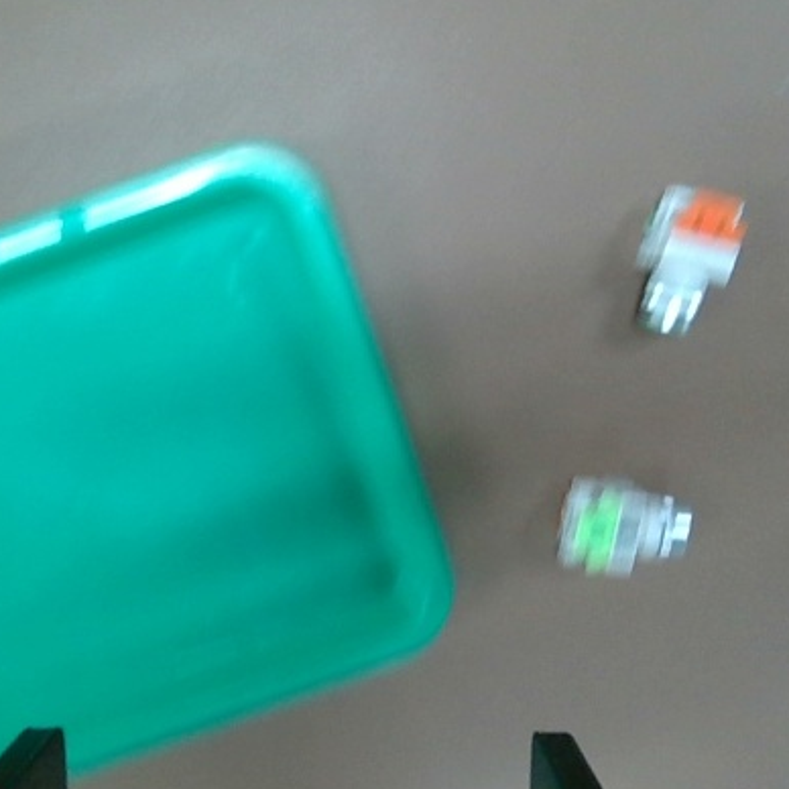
The lime-green button is on the left or the right of the end effector?
Right.
I need to line up with the green tray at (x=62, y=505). How far sideways? Round it.
Left 14 cm.
Identify whether the end effector should move up or down in the wrist image to point at the green tray.
Up.
What's the depth of the lime-green button in this frame? Round it.
Approximately 42 cm.
Distance from the jaw tips to the green tray along the approach axis? Round it.
Approximately 25 cm.
